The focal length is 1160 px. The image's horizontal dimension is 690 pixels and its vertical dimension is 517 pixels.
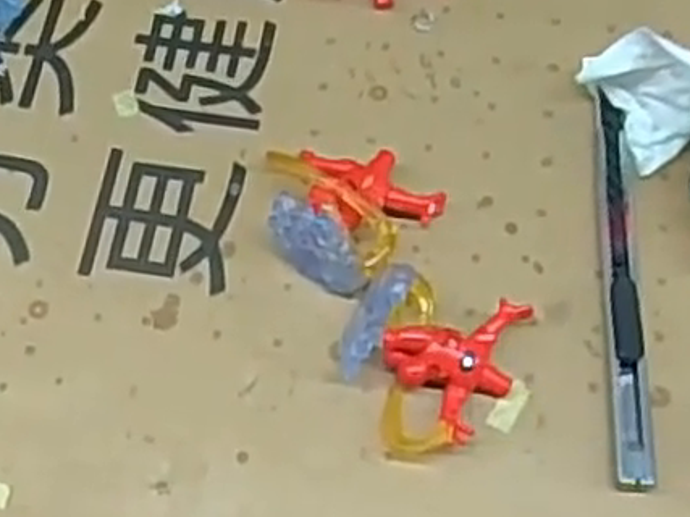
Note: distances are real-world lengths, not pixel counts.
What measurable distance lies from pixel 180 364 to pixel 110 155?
0.272ft

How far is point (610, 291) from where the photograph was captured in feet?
1.24

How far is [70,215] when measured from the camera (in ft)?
1.28

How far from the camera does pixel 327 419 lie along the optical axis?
0.36 meters

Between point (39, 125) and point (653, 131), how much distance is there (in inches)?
8.42

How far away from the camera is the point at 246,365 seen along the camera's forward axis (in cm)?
36.5

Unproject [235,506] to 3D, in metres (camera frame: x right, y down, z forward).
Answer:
(-0.033, 0.075, 0.348)

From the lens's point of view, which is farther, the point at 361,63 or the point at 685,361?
the point at 361,63

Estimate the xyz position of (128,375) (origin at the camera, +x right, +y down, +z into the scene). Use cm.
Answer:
(-6.9, 3.7, 36.4)

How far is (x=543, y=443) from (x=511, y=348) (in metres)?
0.03

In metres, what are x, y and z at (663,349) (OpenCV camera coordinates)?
(0.101, 0.029, 0.373)

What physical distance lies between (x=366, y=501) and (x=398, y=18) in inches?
7.12

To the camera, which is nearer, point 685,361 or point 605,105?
point 685,361

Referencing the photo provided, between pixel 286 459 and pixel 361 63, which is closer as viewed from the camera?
pixel 286 459

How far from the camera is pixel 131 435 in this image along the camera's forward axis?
35.5 centimetres

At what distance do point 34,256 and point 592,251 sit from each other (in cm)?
18.5

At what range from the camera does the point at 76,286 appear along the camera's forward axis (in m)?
0.38

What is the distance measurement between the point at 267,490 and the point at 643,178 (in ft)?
0.55

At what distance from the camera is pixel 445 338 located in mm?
355

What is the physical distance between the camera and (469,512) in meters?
0.35

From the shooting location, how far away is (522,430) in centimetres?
36.1
